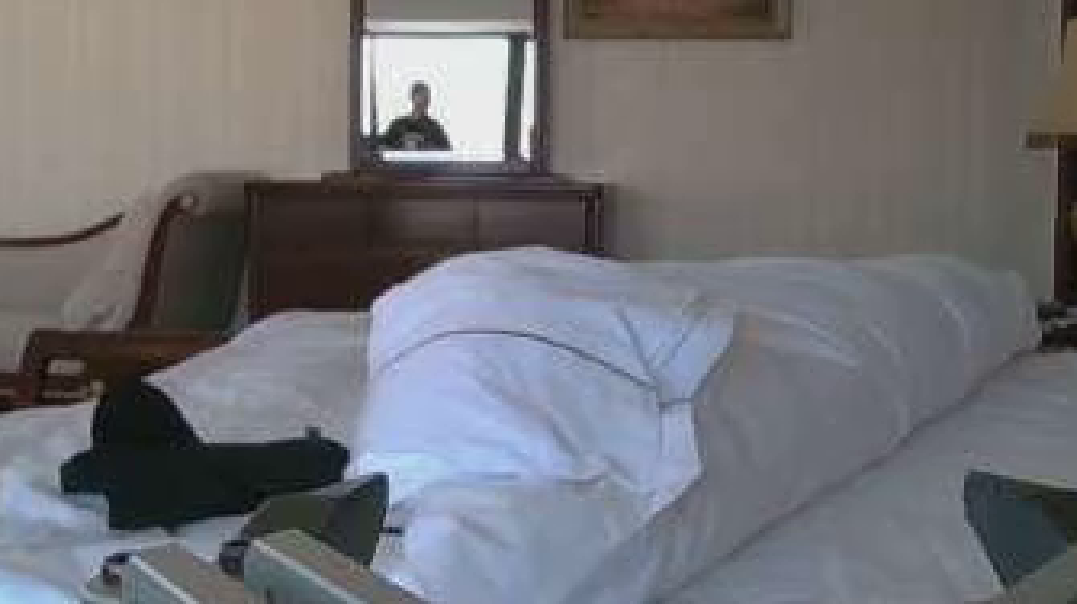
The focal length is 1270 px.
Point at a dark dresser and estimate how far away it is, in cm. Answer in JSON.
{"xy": [335, 239], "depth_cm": 410.2}
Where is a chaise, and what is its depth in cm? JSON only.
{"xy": [188, 239], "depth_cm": 400.0}
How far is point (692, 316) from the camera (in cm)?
127.0
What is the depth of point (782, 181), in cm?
448.7
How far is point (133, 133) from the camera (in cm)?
461.9
